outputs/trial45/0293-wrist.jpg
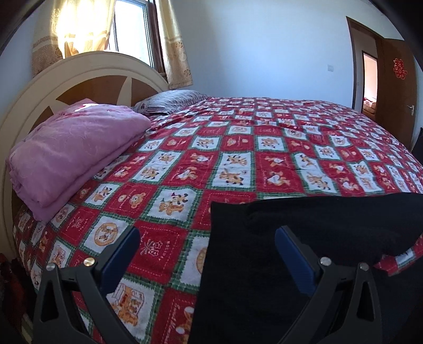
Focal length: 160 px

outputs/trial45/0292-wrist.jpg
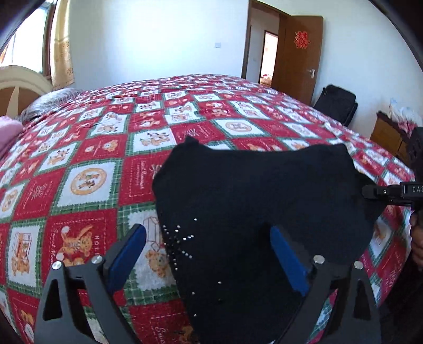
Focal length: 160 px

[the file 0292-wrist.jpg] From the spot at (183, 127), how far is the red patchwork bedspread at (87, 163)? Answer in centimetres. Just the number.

19.2

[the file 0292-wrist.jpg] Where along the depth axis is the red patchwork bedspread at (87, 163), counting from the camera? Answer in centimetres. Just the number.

19.0

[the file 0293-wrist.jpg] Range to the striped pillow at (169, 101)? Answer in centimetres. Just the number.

94.6

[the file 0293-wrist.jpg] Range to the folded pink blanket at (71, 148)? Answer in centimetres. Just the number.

30.6

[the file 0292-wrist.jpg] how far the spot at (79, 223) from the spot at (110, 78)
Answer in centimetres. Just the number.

234.3

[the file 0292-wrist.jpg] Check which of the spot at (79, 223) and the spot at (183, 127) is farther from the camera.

spot at (183, 127)

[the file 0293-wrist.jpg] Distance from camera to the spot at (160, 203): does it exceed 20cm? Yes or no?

yes

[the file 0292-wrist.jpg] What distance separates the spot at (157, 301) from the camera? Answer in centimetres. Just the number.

8.9

